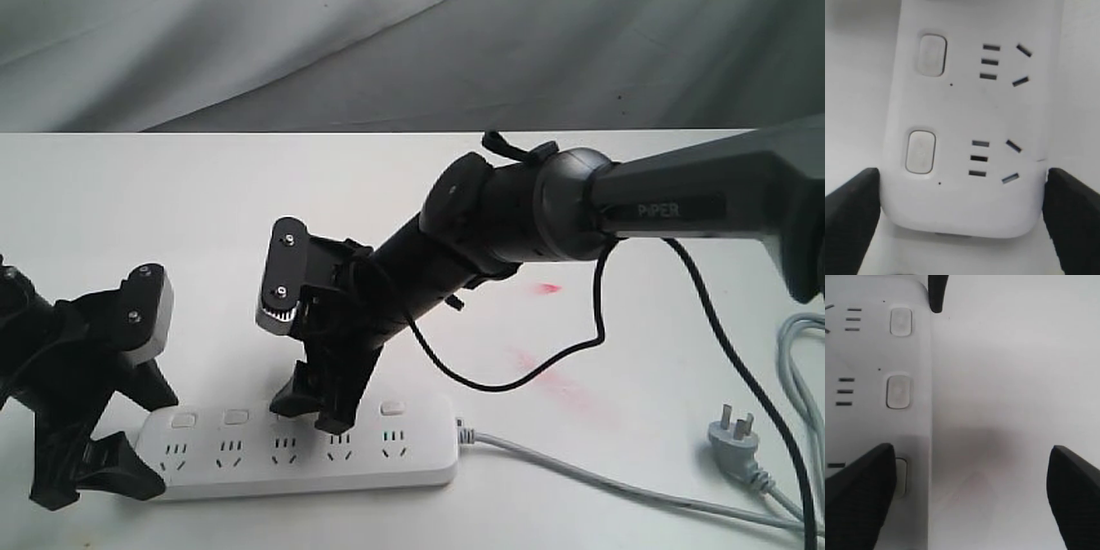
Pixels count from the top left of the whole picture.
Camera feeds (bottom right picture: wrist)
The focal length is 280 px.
is it lined up with the switch @ (901, 476) within 5 cm or not
Yes
